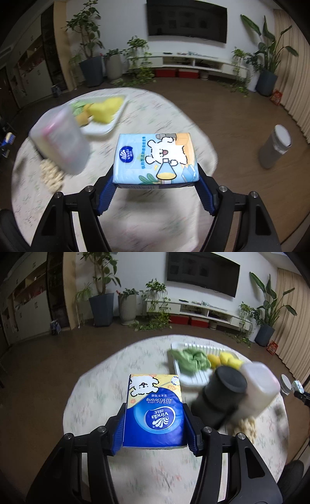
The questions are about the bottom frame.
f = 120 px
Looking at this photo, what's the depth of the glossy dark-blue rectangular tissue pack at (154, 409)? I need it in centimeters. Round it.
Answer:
The depth is 10 centimeters.
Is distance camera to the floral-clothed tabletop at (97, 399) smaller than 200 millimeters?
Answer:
no
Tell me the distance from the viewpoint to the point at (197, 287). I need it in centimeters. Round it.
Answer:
Roughly 156 centimeters from the viewpoint.
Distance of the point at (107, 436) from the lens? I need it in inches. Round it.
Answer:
It's roughly 3 inches from the lens.
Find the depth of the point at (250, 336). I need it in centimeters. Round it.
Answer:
Depth: 177 centimeters.
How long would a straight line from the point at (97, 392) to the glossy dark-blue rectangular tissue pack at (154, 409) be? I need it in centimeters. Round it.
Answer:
That's roughly 22 centimeters.
